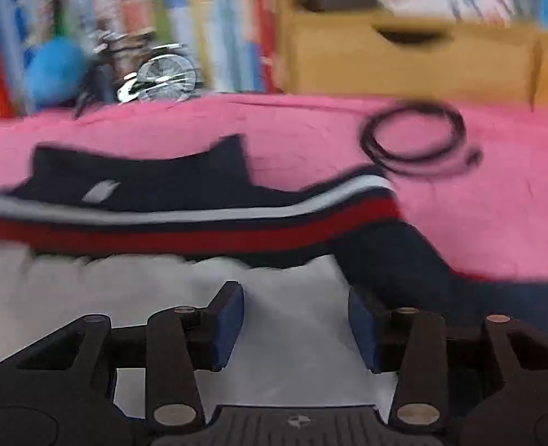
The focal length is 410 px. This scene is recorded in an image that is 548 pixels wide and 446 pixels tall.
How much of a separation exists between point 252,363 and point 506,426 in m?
0.099

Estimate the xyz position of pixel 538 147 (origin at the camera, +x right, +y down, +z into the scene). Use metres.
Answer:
(0.229, -0.063, 0.301)

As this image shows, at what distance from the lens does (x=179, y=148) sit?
364mm

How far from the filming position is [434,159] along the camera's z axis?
30.4 cm

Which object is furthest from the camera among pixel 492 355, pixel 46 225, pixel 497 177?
pixel 497 177

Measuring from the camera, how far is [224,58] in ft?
1.365

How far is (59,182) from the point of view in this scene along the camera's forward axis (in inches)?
11.12

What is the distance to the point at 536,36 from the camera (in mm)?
291

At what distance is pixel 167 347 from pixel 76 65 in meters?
0.455

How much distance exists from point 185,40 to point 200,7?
4.4 centimetres

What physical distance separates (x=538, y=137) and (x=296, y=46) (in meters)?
0.239

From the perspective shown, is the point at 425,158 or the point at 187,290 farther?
the point at 425,158

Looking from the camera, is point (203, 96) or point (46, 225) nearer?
point (46, 225)

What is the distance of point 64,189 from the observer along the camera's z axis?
0.903ft

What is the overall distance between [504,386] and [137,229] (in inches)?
7.94

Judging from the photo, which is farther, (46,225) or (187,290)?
(46,225)

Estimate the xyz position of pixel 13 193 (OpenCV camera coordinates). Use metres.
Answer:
(-0.204, -0.020, 0.277)

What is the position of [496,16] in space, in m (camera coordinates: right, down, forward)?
(0.194, -0.180, 0.292)

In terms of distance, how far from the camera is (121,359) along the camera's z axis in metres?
0.090

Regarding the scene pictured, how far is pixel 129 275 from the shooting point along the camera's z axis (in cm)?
17.5

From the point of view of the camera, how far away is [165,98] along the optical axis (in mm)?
437

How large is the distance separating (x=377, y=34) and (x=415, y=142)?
10.3 cm

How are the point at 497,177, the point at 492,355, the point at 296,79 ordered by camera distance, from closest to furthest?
the point at 492,355 < the point at 497,177 < the point at 296,79
